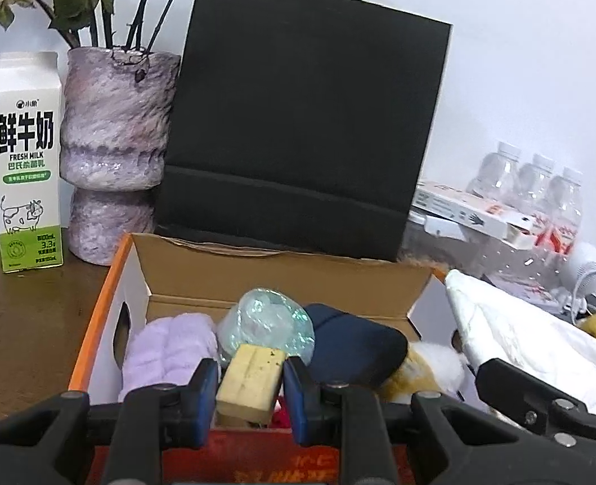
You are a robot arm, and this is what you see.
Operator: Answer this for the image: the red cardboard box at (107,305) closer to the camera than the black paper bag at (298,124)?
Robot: Yep.
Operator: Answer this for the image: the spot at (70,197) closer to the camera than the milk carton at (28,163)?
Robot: Nope.
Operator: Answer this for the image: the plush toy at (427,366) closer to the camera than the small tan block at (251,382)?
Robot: Nope.
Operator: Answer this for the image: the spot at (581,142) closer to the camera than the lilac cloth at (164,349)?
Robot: Nope.
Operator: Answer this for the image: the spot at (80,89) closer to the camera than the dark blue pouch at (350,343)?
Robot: Nope.
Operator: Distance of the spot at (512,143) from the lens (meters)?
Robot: 0.521
